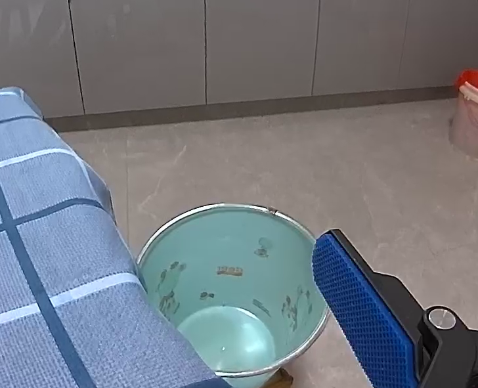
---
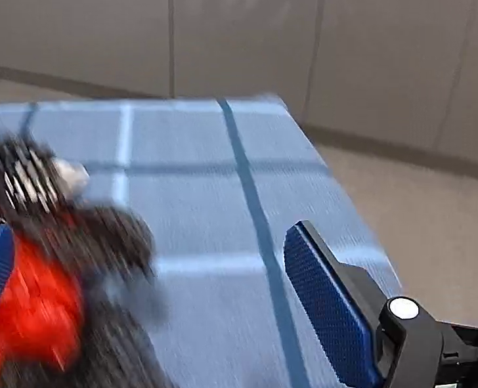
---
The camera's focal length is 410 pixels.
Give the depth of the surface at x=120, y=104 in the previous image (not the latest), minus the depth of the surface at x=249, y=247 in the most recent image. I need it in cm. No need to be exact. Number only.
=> 103
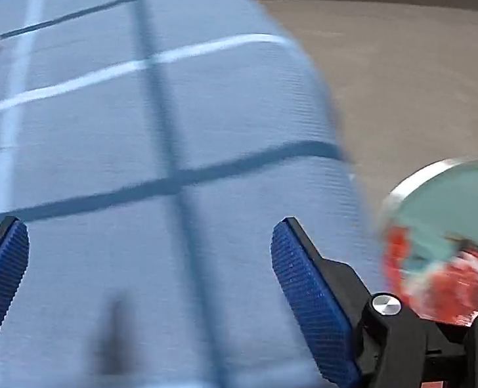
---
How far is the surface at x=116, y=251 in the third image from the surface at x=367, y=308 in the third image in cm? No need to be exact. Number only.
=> 13
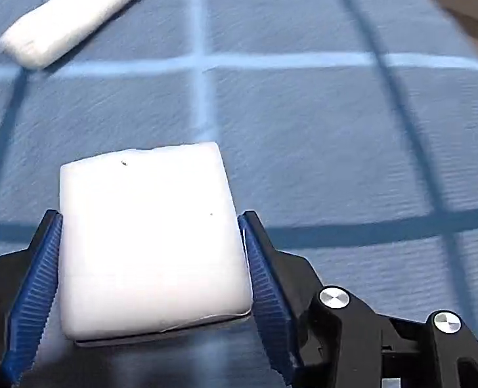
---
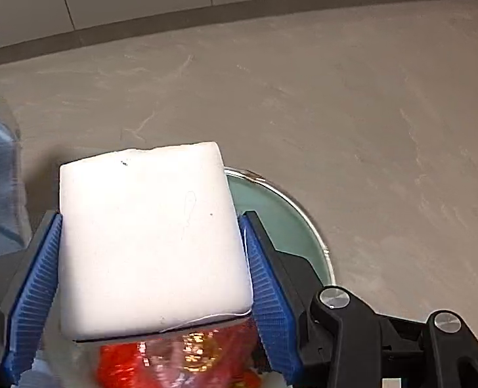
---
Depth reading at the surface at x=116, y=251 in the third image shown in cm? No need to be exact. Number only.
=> 19
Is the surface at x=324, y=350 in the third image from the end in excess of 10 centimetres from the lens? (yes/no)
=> no
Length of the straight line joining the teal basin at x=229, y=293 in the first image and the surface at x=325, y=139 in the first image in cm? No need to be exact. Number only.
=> 93
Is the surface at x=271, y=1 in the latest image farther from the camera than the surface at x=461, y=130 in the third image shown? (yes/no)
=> yes
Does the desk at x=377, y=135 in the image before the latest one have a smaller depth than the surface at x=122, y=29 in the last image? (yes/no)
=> yes
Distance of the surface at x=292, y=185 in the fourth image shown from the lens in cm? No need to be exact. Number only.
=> 18
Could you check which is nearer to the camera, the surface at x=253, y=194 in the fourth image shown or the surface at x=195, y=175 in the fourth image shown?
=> surface at x=195, y=175 in the fourth image shown
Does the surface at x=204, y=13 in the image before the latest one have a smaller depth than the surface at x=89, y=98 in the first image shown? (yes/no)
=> yes
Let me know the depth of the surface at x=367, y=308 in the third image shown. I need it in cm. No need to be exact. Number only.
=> 8
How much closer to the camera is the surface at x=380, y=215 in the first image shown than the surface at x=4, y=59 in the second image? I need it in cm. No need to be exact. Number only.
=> 22
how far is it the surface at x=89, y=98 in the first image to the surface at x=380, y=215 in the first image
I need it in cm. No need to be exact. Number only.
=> 100
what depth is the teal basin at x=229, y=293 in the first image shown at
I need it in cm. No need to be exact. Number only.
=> 60
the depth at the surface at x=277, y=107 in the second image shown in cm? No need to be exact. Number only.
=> 45
